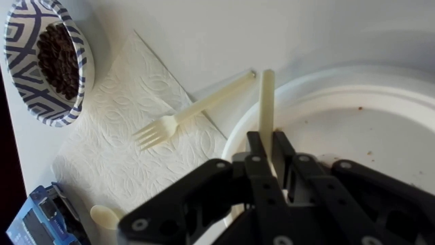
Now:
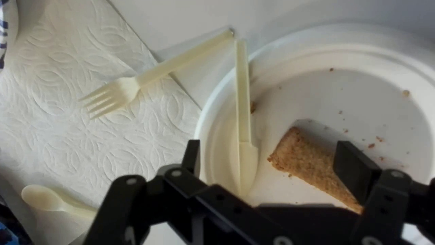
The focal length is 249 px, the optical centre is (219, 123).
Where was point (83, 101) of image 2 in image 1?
[136, 136]
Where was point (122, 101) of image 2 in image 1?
[165, 136]
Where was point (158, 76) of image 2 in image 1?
[193, 114]
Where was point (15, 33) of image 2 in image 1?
[92, 83]
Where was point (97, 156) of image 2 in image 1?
[146, 182]
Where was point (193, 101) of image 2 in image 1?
[223, 135]
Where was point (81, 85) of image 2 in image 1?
[135, 123]
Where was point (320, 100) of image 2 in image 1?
[344, 135]
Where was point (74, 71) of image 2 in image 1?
[131, 111]
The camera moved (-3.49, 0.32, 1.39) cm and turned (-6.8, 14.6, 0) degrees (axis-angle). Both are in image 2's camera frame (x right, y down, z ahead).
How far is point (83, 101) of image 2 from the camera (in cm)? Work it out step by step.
Same point in image 1: (136, 136)
Lens distortion: small
Corrected for the turn = (136, 136) rotated by (6.8, -14.6, 0) degrees = (57, 106)
Parallax in x = 57 - 83 = -26 px
Pixels from centre = 57 - 219 = -162 px
Depth = (focal length * move right - pixels from centre * move ahead) / parallax = (249 * (-3.49) - (-162) * 1.39) / (-26) = (-869.01 - (-225.18)) / (-26) = -643.83 / (-26) = 24.8 cm
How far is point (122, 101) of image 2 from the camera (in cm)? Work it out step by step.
Same point in image 1: (165, 136)
Lens distortion: small
Corrected for the turn = (165, 136) rotated by (6.8, -14.6, 0) degrees = (93, 106)
Parallax in x = 93 - 122 = -29 px
Pixels from centre = 93 - 219 = -126 px
Depth = (focal length * move right - pixels from centre * move ahead) / parallax = (249 * (-3.49) - (-126) * 1.39) / (-29) = (-869.01 - (-175.14)) / (-29) = -693.87 / (-29) = 23.9 cm
